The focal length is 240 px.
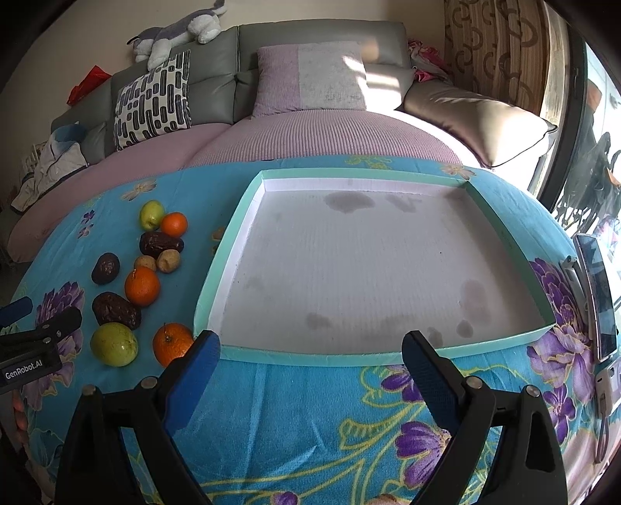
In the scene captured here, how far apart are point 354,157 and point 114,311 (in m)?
0.41

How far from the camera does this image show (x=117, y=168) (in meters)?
0.52

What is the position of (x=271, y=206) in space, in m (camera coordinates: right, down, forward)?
(-0.045, -0.073, 0.280)

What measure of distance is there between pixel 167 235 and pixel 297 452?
247mm

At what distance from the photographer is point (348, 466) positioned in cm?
10.3

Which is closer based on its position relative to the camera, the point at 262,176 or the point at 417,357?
the point at 417,357

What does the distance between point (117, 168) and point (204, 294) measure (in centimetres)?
71.6

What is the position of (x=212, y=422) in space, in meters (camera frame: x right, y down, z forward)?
(-0.064, 0.103, 0.124)

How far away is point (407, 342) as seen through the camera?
0.10m

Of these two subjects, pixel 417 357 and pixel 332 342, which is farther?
pixel 332 342

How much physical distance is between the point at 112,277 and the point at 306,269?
23.1cm

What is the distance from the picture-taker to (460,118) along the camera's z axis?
0.48 meters

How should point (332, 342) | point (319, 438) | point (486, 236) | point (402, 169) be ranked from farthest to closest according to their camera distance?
point (402, 169), point (486, 236), point (332, 342), point (319, 438)

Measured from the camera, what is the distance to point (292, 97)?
62.1 cm

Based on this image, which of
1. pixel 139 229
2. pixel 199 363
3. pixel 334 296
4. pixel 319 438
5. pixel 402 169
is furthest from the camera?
pixel 402 169

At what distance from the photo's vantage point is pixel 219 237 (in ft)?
0.84

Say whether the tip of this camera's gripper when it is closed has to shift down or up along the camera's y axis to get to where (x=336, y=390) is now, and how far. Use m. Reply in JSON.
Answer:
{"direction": "down", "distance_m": 0.044}

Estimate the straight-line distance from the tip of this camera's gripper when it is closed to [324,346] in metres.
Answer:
0.04

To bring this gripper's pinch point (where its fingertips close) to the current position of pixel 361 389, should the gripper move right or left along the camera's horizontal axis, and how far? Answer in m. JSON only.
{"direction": "right", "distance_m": 0.033}

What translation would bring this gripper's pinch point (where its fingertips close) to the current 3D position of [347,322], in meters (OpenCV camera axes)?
(0.027, 0.005, 0.045)

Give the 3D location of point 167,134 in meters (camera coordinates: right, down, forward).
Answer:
(-0.531, -0.499, 0.675)

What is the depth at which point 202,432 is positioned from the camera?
0.12m

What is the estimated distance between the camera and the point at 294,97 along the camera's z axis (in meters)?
0.62

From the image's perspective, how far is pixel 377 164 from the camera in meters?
0.35

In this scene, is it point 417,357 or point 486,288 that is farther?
point 486,288

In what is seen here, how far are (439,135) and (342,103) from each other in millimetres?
329

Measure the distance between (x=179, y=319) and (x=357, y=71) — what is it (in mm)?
881
